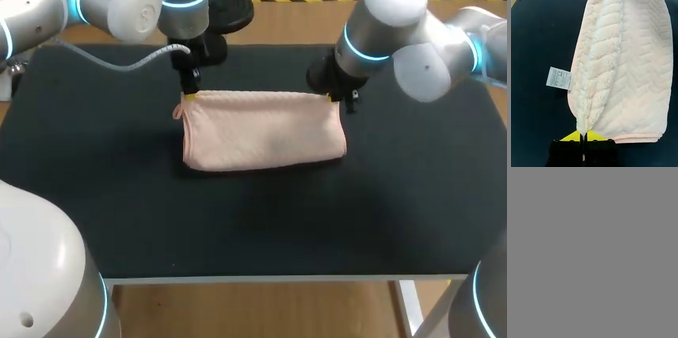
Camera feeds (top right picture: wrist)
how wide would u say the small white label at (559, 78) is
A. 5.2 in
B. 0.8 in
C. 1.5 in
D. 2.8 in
C. 1.5 in
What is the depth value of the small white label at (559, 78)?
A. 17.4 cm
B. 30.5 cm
A. 17.4 cm
